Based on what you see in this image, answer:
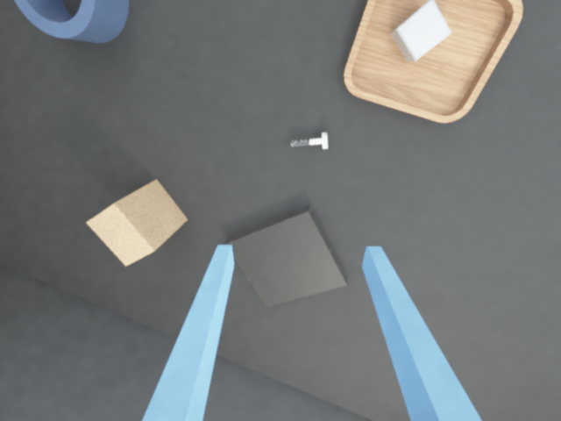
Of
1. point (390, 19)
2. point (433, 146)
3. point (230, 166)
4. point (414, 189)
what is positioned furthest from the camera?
point (230, 166)

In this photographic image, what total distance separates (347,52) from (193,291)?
0.439 m

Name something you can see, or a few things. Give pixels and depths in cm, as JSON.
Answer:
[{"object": "block", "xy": [421, 32], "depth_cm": 23.9}, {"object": "box", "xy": [138, 223], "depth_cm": 34.3}, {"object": "tray", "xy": [440, 69], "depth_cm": 27.6}, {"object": "bolt", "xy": [312, 141], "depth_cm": 32.1}]

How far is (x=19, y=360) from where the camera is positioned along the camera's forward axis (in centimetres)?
47.1

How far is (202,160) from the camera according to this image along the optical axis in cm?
37.4

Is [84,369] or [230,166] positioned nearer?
[230,166]

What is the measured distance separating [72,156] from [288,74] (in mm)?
350

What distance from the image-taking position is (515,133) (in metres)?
0.290

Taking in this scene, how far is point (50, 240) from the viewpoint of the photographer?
0.505 meters

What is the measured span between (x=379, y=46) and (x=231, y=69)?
162mm

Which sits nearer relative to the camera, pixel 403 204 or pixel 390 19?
pixel 390 19

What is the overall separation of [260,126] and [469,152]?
243 mm

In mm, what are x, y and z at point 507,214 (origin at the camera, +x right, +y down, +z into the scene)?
(274, 5, 328)

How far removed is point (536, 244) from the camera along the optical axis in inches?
13.27

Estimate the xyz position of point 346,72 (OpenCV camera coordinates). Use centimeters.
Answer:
(6.8, -14.3, 28.0)

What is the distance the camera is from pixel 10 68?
369 mm

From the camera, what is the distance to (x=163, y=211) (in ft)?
1.266

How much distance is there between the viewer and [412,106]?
285mm
